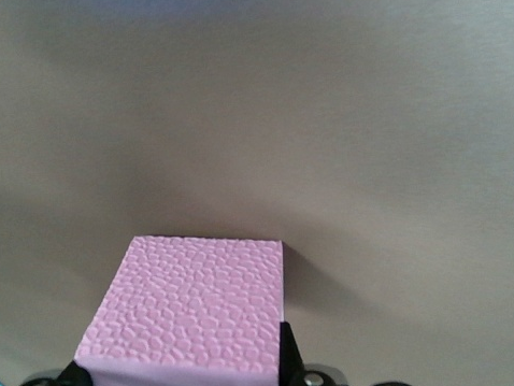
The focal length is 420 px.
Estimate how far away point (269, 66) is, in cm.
12.6
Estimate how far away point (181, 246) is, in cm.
15.9
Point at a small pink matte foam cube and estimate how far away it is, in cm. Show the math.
Location: (179, 349)
Opposite edges: (82, 340), (279, 340)
Apparent size = 279 - 82 = 197 px
True size ≈ 5.7 cm
Distance = focal length × true size / apparent size = 420 × 5.7 / 197 = 12.2 cm
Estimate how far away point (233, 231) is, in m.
0.16
